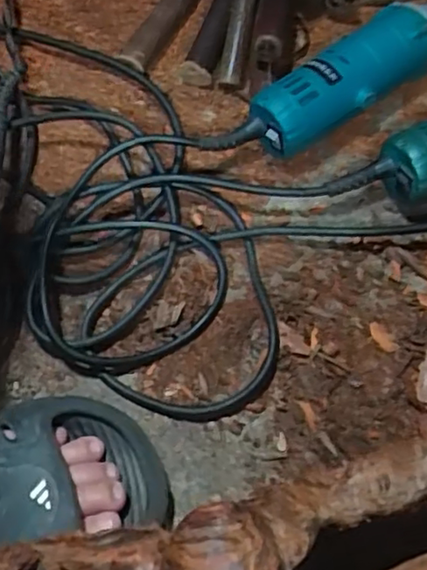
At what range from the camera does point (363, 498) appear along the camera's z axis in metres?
0.192

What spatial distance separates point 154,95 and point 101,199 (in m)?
0.098

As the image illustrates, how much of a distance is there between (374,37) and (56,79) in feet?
0.820

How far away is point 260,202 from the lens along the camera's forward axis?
0.441m

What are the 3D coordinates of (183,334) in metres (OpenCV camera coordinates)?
(-0.020, 0.032, 0.410)

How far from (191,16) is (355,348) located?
0.975 ft

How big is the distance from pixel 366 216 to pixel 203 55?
179 millimetres

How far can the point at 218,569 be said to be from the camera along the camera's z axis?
0.572 feet

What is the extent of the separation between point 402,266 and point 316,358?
0.091m

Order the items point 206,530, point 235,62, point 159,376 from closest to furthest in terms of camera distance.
1. point 206,530
2. point 159,376
3. point 235,62

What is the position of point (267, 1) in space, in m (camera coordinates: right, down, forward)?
(0.044, -0.233, 0.497)

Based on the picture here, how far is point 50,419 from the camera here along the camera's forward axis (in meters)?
0.362

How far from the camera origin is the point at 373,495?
0.190 m

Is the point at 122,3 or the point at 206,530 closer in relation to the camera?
the point at 206,530

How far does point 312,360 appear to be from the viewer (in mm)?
397

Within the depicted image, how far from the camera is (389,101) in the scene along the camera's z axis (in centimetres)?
46.5

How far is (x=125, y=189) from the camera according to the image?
433 millimetres

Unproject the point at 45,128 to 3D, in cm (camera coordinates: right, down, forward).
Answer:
(-12.8, -11.8, 46.6)

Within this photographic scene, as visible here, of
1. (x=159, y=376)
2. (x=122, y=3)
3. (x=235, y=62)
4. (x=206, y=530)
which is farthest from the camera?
(x=122, y=3)

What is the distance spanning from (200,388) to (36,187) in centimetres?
19.2

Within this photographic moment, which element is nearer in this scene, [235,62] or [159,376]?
[159,376]

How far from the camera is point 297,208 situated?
0.441 meters

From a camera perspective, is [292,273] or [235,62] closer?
[292,273]
